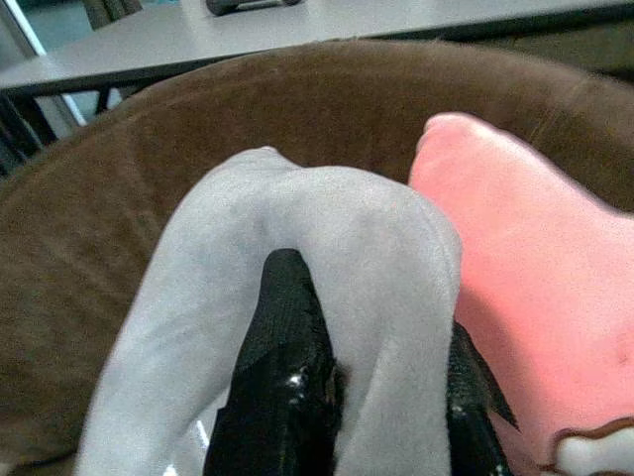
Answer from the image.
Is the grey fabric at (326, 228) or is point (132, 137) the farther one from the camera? The more distant is point (132, 137).
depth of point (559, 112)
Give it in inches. It's 13.6 in away.
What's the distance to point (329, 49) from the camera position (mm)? Around 472 mm.
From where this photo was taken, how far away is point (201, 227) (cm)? Close to 11.7 cm.
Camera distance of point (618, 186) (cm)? 30.3 cm or so.
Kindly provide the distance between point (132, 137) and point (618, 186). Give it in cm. Estimated: 49.3 cm.
